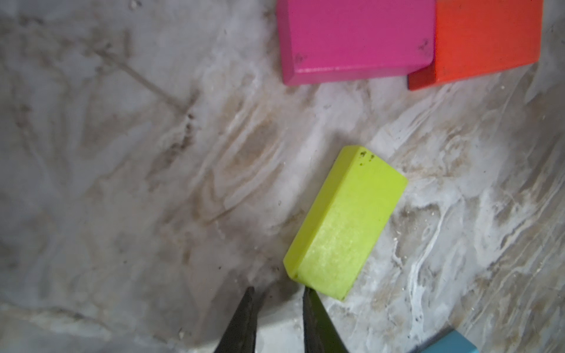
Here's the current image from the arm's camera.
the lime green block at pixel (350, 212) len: 5.9 cm
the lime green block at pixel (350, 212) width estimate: 3.2 cm
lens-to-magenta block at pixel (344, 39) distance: 7.1 cm
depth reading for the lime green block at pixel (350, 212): 8.4 cm
